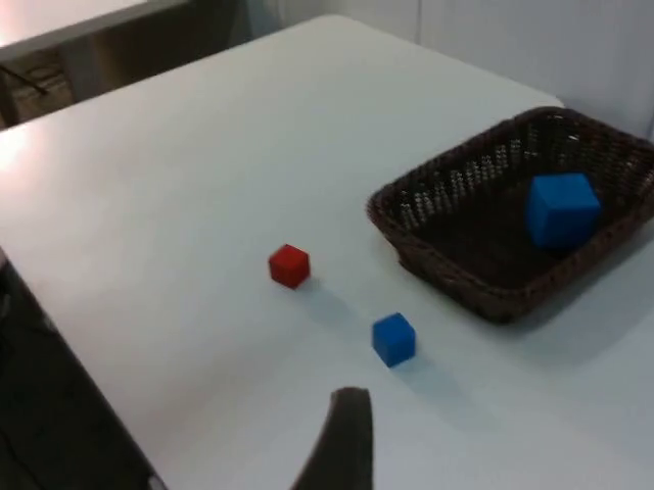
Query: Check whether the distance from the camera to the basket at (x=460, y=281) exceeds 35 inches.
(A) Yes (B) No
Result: (B) No
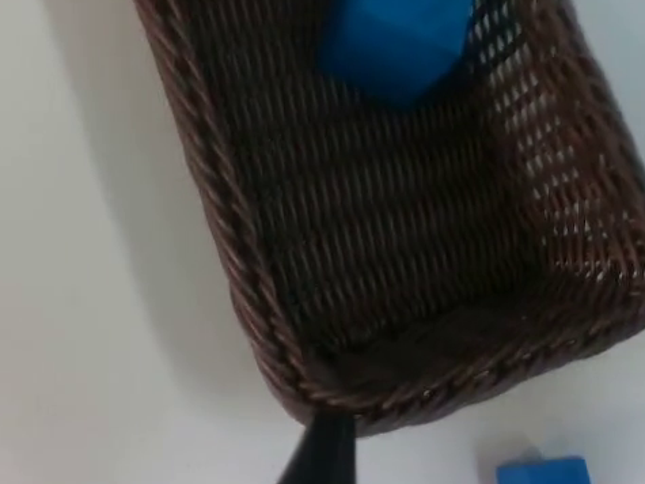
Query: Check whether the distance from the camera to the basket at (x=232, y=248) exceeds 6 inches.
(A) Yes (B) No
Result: (A) Yes
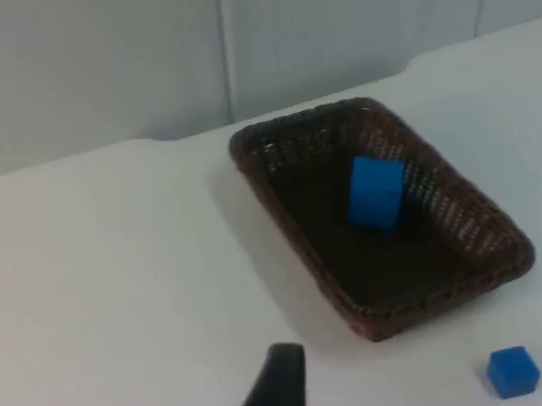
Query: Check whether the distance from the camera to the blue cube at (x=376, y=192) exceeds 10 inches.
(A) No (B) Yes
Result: (B) Yes
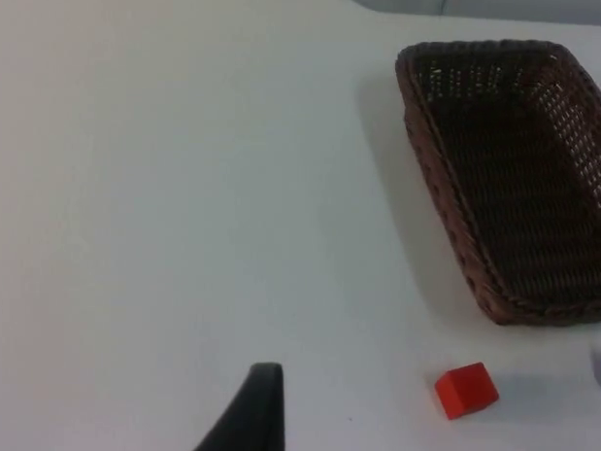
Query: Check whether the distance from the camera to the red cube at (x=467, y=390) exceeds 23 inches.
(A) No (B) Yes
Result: (A) No
